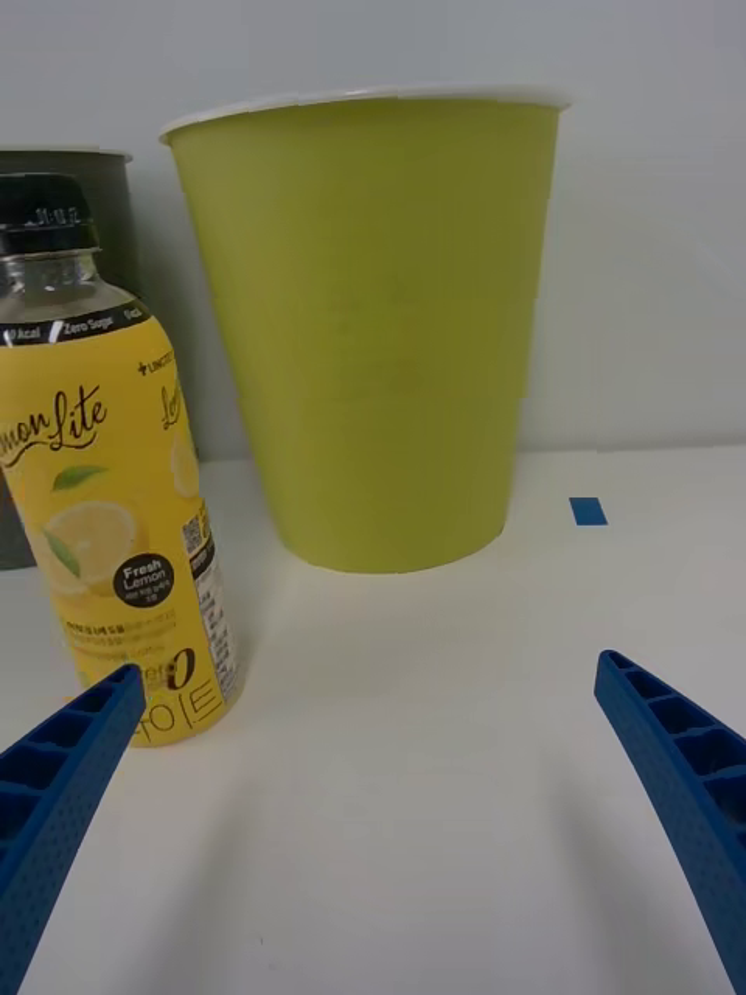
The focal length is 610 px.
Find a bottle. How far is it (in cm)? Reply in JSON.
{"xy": [97, 451], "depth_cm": 19.1}
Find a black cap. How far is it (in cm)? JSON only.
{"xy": [30, 212], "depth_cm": 17.8}
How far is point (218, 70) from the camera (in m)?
0.40
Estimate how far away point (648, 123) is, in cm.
39.0
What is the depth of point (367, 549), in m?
0.34
